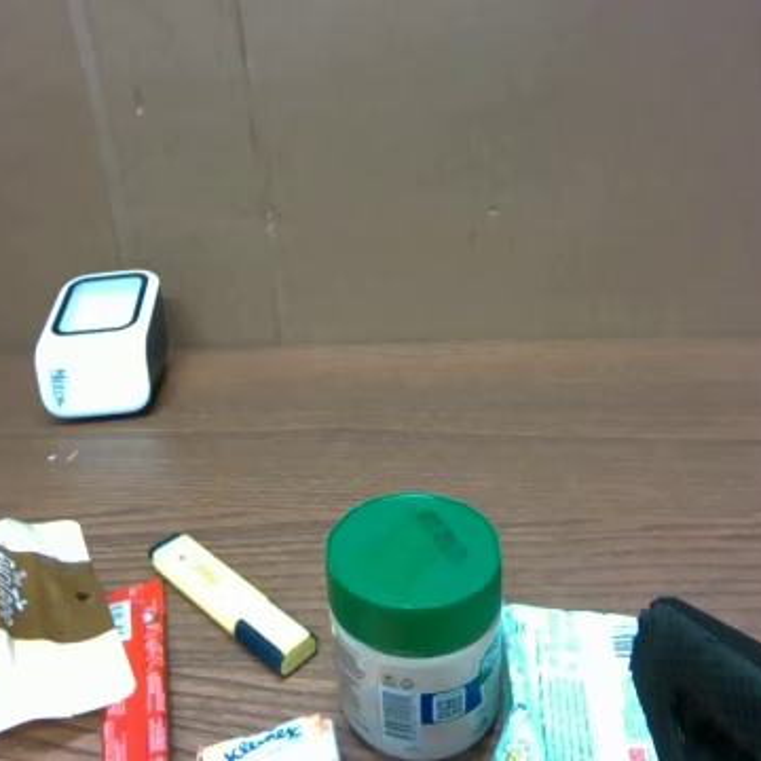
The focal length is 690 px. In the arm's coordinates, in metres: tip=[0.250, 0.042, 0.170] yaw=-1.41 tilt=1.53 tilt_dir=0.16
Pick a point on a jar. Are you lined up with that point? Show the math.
Jar: at (415, 550)
Spot straight below the gripper: below the picture
Offset right in the picture ≈ 0.028 m
Offset up in the picture ≈ 0.127 m
Picture right, in the arm's axes = (cos(yaw), sin(yaw)) = (cos(-1.41), sin(-1.41)) = (0.160, -0.987)
Picture up, in the arm's axes = (-sin(yaw), cos(yaw)) = (0.987, 0.160)
Move = offset right × picture right + offset up × picture up = 0.028 × (0.160, -0.987) + 0.127 × (0.987, 0.160) = (0.130, -0.007) m
Target = tip + move = (0.250, 0.042) + (0.130, -0.007) = (0.380, 0.035) m
Distance to move = √(0.130² + (-0.007)²) = 0.130 m
Lined up (within 0.02 m)? 0.130 ≥ 0.02, so no
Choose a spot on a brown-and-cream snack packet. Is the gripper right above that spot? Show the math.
Brown-and-cream snack packet: at (22, 571)
Spot straight below the gripper: below the picture
Offset right in the picture ≈ -0.167 m
Offset up in the picture ≈ 0.200 m
Picture right, in the arm's axes = (cos(yaw), sin(yaw)) = (cos(-1.41), sin(-1.41)) = (0.160, -0.987)
Picture up, in the arm's axes = (-sin(yaw), cos(yaw)) = (0.987, 0.160)
Move = offset right × picture right + offset up × picture up = -0.167 × (0.160, -0.987) + 0.200 × (0.987, 0.160) = (0.171, 0.197) m
Target = tip + move = (0.250, 0.042) + (0.171, 0.197) = (0.421, 0.239) m
Distance to move = √(0.171² + 0.197²) = 0.261 m
Lined up (within 0.02 m)? 0.261 ≥ 0.02, so no
